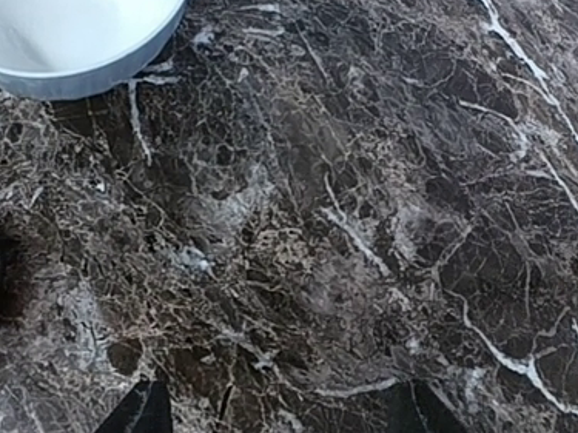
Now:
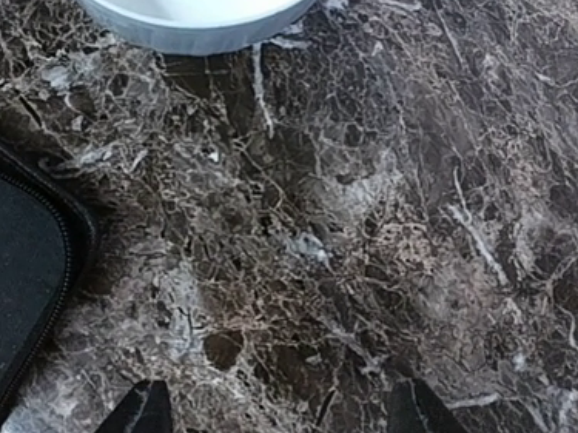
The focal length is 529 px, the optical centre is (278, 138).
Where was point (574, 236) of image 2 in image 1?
[455, 224]
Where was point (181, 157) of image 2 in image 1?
[72, 191]
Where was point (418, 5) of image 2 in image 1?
[281, 30]
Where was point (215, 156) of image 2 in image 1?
[101, 186]
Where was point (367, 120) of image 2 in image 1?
[237, 140]
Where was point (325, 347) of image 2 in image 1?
[218, 347]
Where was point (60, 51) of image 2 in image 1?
out of view
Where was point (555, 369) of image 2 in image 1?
[453, 349]
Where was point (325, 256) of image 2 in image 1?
[208, 265]
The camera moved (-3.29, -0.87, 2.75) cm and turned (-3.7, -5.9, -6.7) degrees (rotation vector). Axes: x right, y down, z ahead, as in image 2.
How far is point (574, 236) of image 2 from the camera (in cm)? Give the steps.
Same point in image 1: (455, 224)
Lens distortion: too large to triangulate
Depth by eye ≈ 24.5 cm
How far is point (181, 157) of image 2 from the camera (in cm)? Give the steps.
Same point in image 1: (72, 191)
Lens distortion: too large to triangulate
Depth by eye ≈ 21.7 cm
